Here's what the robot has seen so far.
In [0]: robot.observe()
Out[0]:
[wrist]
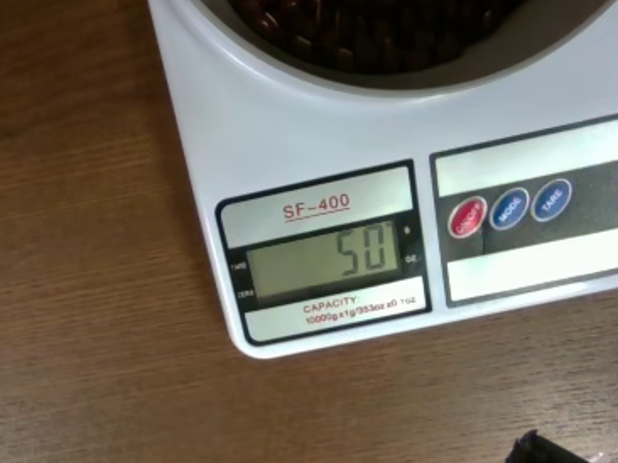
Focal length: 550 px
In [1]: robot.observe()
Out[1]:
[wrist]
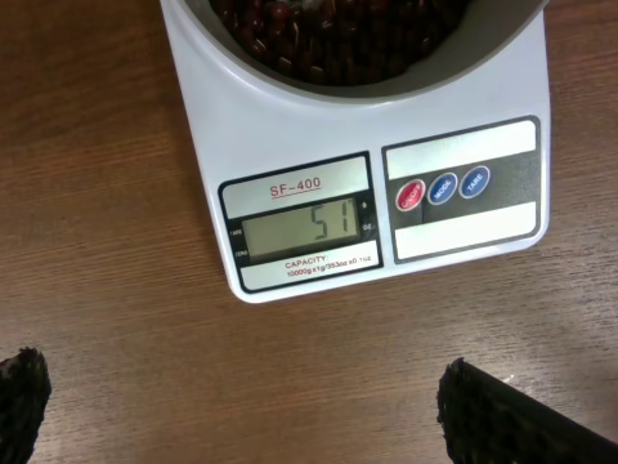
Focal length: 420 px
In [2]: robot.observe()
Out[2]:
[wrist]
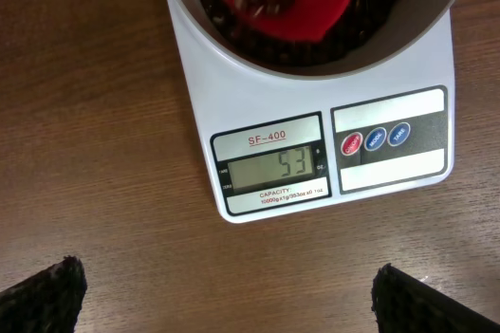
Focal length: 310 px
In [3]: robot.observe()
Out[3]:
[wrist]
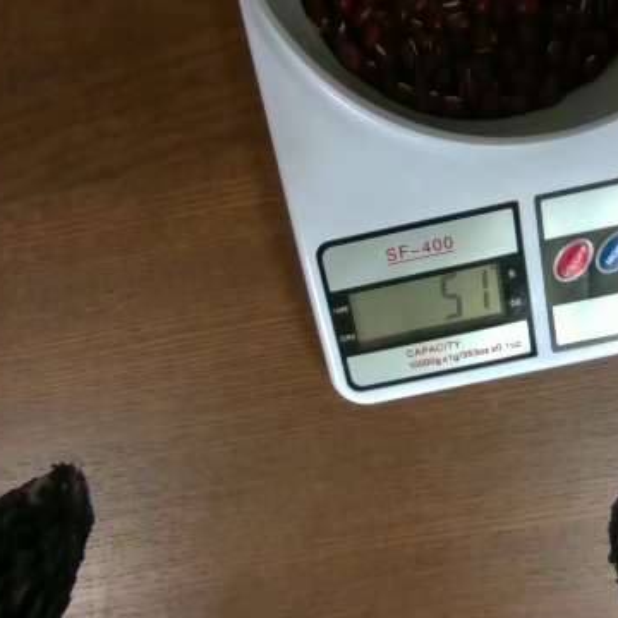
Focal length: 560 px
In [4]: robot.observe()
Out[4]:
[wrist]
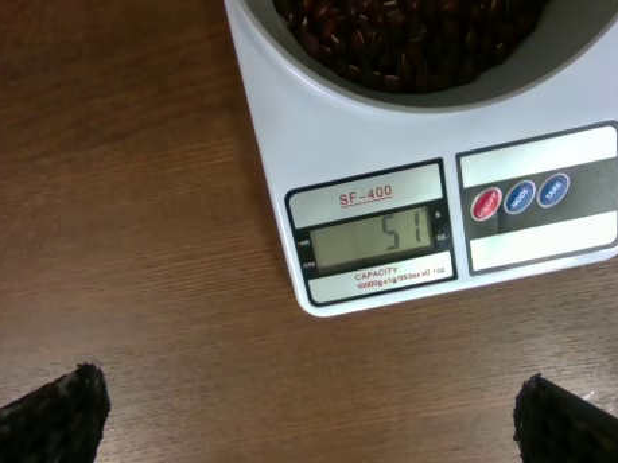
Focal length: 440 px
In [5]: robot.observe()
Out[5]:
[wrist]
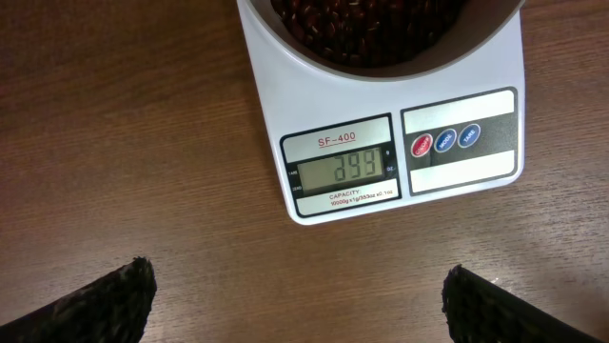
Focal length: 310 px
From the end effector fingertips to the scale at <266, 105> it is 4.5 inches.
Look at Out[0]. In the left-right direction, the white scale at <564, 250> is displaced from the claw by 4.2 inches to the right.
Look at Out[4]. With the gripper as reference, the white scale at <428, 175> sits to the right.
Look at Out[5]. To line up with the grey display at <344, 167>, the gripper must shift right.
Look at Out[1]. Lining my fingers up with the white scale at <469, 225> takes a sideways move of 4.0 inches to the right.
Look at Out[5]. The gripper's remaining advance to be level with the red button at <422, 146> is 4.2 inches.
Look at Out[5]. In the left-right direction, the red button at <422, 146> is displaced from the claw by 2.8 inches to the right.
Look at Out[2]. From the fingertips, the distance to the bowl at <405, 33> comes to 4.6 inches.
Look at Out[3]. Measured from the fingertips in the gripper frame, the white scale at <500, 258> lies 1.9 inches to the right, 0.2 inches up and 4.2 inches forward.
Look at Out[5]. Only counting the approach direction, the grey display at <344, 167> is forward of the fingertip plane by 4.1 inches.
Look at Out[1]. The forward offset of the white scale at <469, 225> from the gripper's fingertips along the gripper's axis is 4.1 inches.
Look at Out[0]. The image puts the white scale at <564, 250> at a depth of 7.5 inches.
